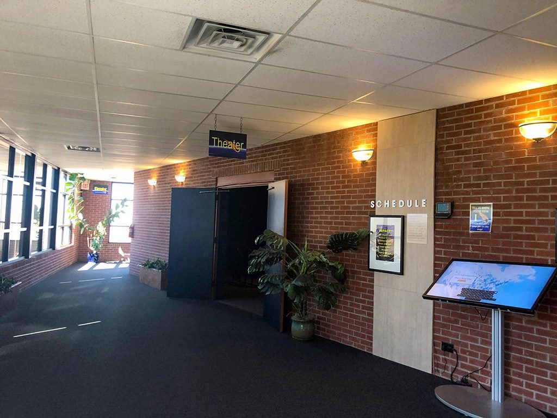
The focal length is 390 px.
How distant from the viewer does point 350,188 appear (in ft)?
17.4

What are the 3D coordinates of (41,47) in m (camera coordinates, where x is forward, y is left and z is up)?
(3.08, 1.86, 1.27)

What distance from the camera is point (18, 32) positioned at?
2818 millimetres

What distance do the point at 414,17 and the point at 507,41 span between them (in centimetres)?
79

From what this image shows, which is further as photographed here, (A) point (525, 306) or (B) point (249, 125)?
(B) point (249, 125)

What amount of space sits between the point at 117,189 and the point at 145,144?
8493 millimetres

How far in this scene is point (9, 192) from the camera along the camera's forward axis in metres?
7.31

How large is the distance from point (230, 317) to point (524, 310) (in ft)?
15.0

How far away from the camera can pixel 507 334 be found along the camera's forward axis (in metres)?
3.62

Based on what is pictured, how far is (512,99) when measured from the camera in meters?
3.75

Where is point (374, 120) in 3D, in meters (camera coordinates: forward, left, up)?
(4.93, -1.21, 1.12)

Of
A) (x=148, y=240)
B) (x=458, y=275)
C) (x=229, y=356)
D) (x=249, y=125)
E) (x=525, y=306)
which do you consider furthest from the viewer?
(x=148, y=240)

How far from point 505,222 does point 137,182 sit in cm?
1014

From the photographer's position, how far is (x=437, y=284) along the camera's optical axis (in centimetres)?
377

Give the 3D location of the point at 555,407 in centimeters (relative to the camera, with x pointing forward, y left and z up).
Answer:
(328, -232, -166)

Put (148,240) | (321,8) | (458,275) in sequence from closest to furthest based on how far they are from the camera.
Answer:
(321,8), (458,275), (148,240)

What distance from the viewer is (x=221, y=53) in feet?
10.3

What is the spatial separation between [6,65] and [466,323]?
4.96 metres

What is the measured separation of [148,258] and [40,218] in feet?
9.09

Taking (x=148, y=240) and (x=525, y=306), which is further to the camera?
(x=148, y=240)

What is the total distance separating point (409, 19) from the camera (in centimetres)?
250

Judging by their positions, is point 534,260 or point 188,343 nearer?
point 534,260

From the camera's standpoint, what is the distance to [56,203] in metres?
11.2
